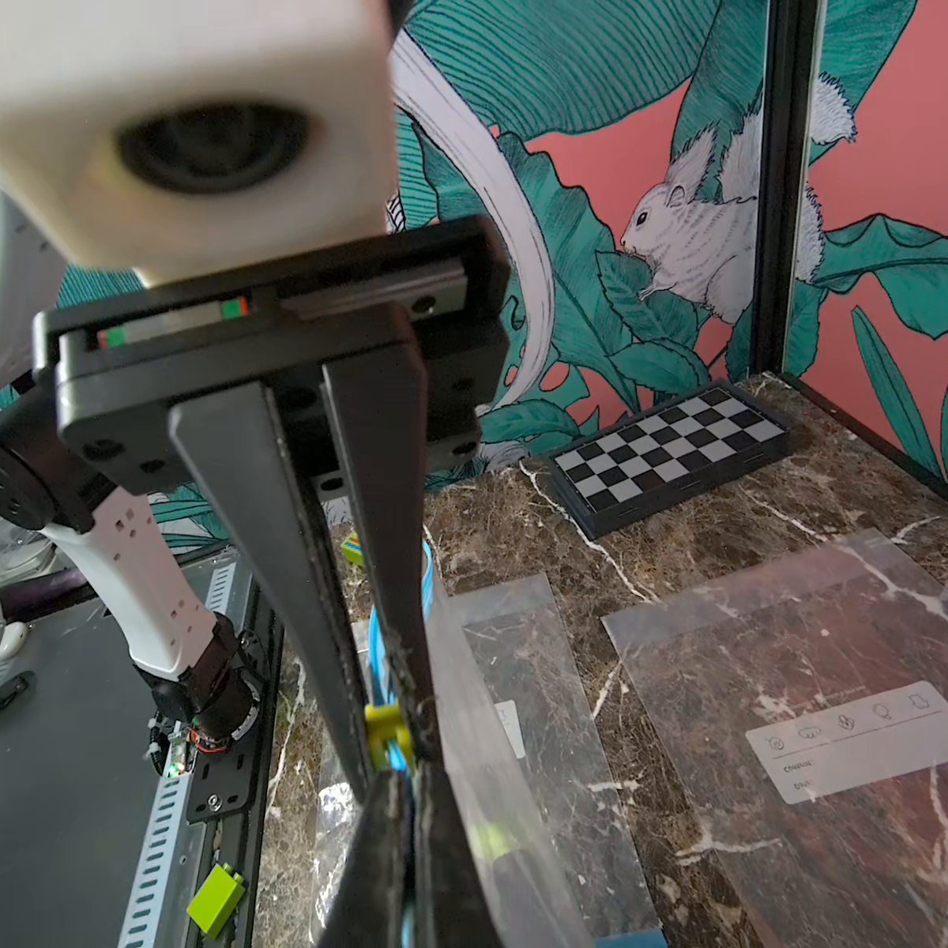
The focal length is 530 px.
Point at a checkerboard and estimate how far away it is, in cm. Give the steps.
Pixel: (707, 436)
Edge pixels: (563, 498), (767, 412)
Apparent span = √((767 - 563)² + (498 - 412)²) = 221 px
Real span ≈ 24.8 cm
Depth = focal length × real span / apparent span = 530 × 24.8 / 221 = 59.5 cm
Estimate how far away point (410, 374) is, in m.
0.113
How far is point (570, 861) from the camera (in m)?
0.403
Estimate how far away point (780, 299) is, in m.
0.680
